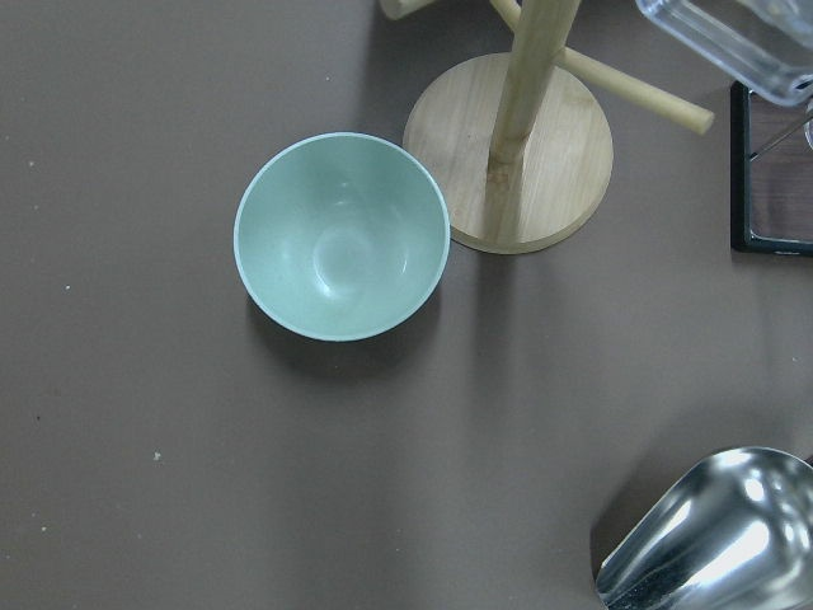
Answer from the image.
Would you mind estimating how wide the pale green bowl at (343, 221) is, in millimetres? Maybe 134 millimetres.
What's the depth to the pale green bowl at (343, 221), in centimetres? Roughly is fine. 42 centimetres, roughly.
